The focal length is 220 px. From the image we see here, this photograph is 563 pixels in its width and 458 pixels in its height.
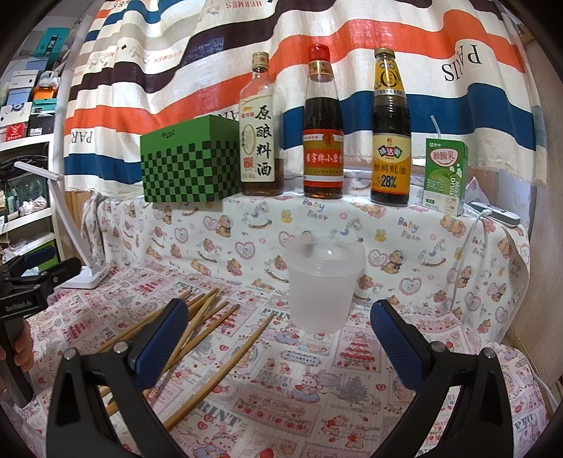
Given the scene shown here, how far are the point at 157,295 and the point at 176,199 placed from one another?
166 millimetres

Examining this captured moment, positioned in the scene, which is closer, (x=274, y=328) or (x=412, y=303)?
(x=274, y=328)

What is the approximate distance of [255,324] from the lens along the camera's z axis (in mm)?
265

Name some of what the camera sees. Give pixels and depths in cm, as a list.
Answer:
- cup (324, 282): 21.5 cm

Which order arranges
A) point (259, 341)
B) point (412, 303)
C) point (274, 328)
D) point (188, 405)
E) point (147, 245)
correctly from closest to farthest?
1. point (188, 405)
2. point (259, 341)
3. point (274, 328)
4. point (412, 303)
5. point (147, 245)

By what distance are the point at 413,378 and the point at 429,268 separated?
0.261 m

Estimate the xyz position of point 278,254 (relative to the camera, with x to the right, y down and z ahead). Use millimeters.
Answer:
(-3, 26, 329)

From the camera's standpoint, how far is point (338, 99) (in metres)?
0.269

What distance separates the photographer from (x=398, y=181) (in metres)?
0.253

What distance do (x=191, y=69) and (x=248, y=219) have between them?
32.7cm

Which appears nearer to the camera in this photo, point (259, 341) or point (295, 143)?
point (259, 341)

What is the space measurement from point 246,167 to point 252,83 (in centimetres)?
14.8

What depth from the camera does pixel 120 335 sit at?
205 mm

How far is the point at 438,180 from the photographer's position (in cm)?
24.5

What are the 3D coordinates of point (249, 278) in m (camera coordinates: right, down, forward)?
(-0.052, 0.069, 0.360)

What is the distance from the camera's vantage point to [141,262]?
43.0 centimetres

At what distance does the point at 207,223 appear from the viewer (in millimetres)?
349

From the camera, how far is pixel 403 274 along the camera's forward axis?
27.6cm
